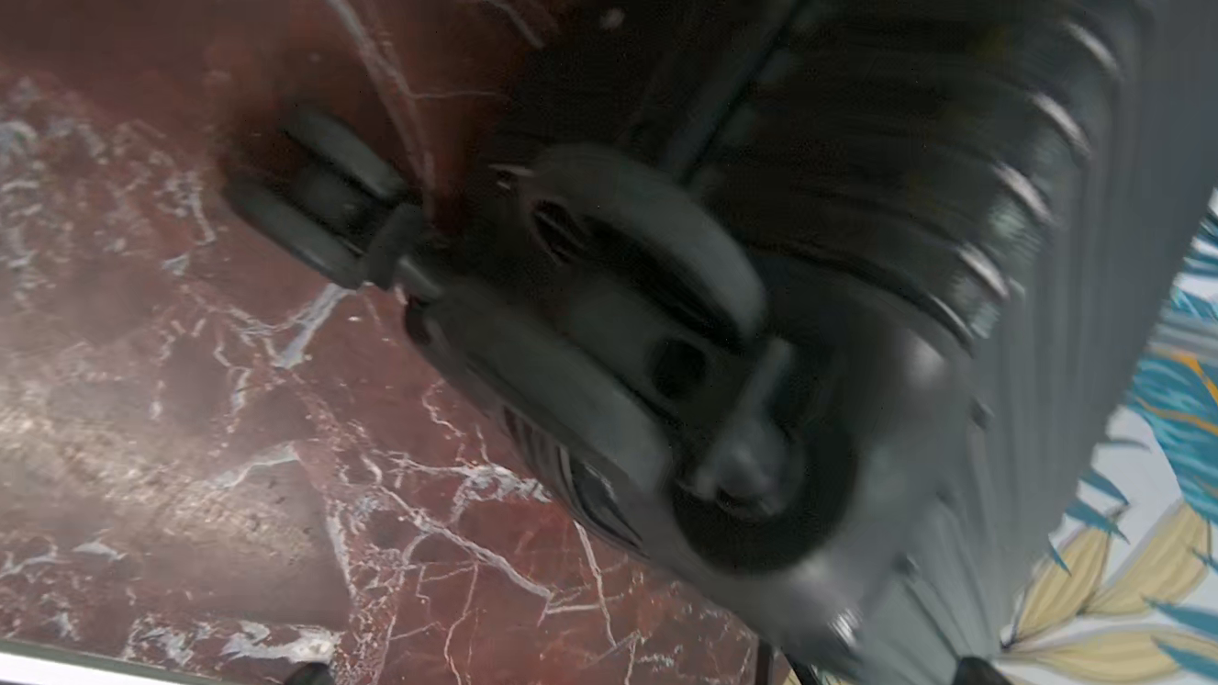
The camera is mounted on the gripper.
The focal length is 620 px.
The maximum extent of the wheel near 609,213 is roughly 48 millimeters.
The straight-line distance between the wheel near 609,213 and the suitcase near 841,183 is 71 millimeters.
Between the suitcase and the wheel near 609,213, the lens is nearest to the wheel.
